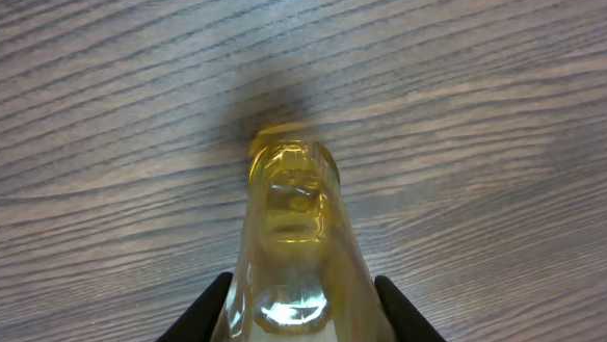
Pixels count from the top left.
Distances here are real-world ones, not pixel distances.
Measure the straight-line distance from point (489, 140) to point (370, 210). Roughly 3.2 inches.
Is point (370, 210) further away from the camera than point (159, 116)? yes
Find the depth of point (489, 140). The camera is 7.9 inches from point (489, 140).
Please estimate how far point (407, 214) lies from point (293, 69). 4.3 inches or so.
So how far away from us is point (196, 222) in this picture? Looks like 7.6 inches.
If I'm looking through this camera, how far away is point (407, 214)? 8.2 inches.
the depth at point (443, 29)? Close to 7.1 inches.
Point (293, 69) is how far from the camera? 7.0 inches.
